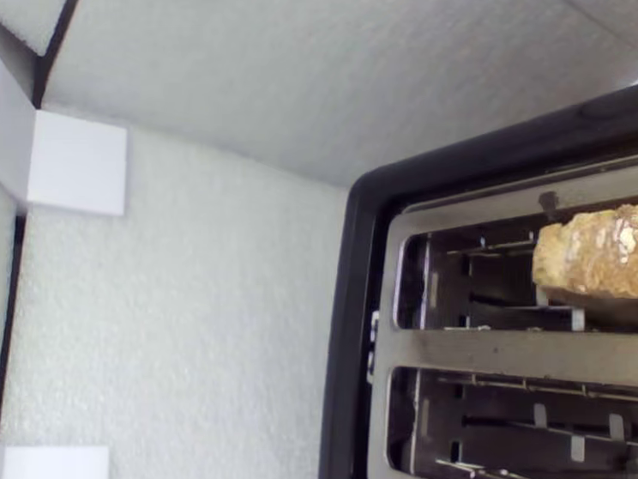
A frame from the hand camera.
At what distance from the camera does the surface at (273, 335) appear?
Answer:
Around 52.2 centimeters.
Depth to the surface at (21, 311), please.
Answer:
Around 43.6 centimeters.
Is the surface at (91, 221) nearer the camera than the surface at (37, 357), or is it the reverse?
Answer:
The surface at (37, 357).
With the surface at (0, 68) as zero, what's the depth of the surface at (146, 178)?
Answer:
Around 7.3 centimeters.
